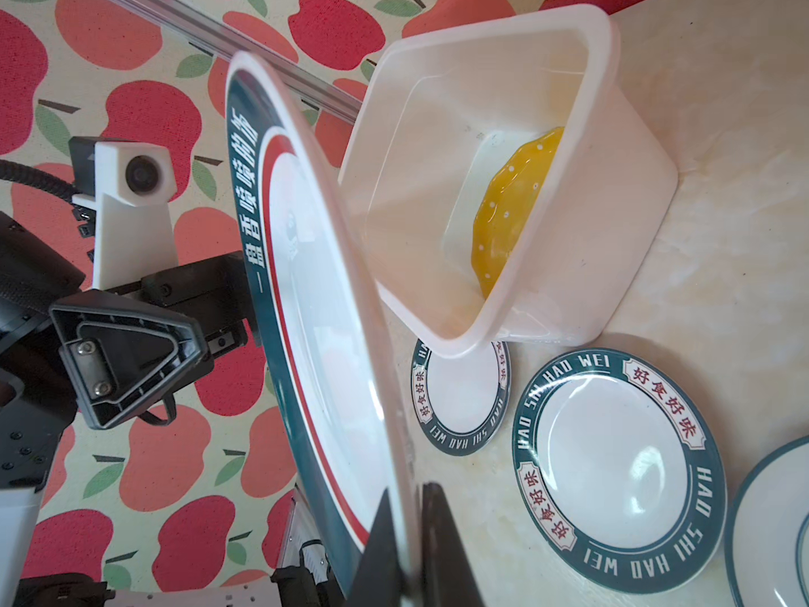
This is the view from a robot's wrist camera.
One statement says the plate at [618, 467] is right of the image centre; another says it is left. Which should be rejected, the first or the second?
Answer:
The second
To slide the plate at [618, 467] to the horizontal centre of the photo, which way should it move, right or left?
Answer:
Left
